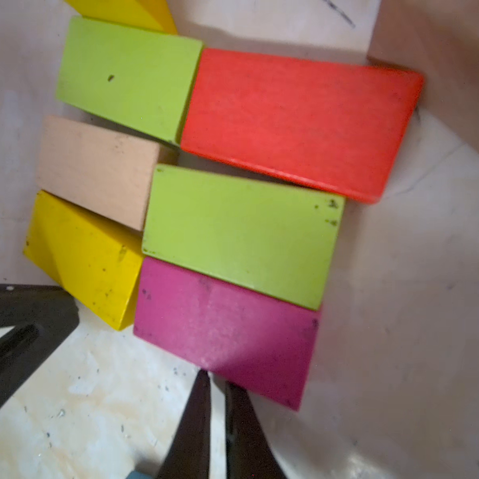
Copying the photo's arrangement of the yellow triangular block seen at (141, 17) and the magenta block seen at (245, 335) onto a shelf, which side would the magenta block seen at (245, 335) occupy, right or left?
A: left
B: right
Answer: B
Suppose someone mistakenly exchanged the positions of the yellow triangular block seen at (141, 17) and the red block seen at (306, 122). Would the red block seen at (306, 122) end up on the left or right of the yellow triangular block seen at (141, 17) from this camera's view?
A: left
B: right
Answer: A
